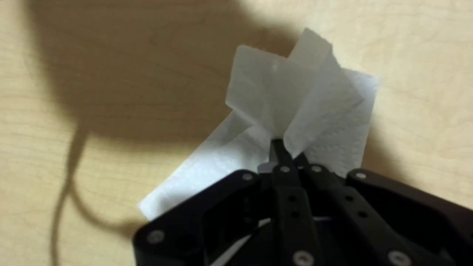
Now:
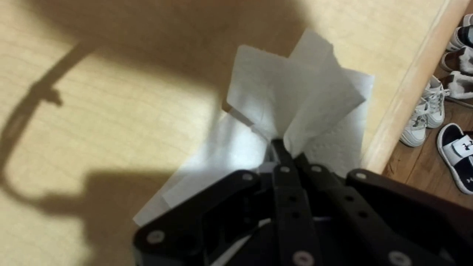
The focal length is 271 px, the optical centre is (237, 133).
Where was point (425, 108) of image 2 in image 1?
out of view
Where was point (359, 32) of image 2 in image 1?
[447, 24]
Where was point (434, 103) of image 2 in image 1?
out of view
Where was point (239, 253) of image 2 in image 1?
on the gripper
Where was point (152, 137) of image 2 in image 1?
hidden
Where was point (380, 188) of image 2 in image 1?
on the gripper
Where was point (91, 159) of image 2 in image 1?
hidden
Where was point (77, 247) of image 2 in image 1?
out of view
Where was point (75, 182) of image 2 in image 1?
hidden
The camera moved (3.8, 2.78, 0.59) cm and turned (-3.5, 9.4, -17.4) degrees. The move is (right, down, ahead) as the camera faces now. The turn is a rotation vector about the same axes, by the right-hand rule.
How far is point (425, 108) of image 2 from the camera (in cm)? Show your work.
Same point in image 1: out of view, so can't triangulate
Depth: about 102.4 cm
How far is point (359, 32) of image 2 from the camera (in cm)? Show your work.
Same point in image 1: (447, 24)
Lens distortion: small
With the camera's turn undone = (447, 24) rotated by (3.5, -9.4, 17.4) degrees = (409, 74)
Parallax in x = 409 - 359 = 50 px
Pixels from centre = 409 - 237 = 172 px
Depth = (focal length * move right - pixels from centre * move ahead) / parallax = (271 * 3.8 - 172 * 0.59) / 50 = (1029.8 - 101.48) / 50 = 928.32 / 50 = 18.6 cm
